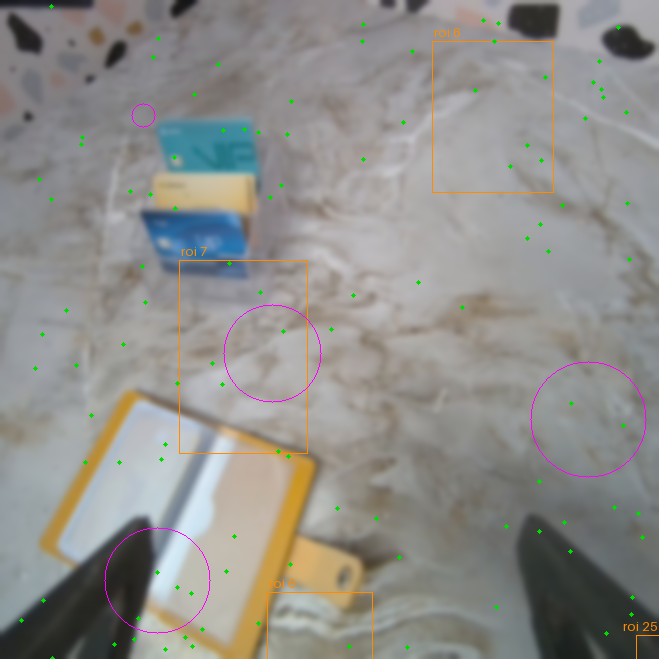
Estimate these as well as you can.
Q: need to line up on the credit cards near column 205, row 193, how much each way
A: left: 4.0 inches / up: 1.7 inches
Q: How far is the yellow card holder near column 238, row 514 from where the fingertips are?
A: 6.2 inches
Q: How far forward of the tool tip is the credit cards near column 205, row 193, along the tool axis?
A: 9.8 inches
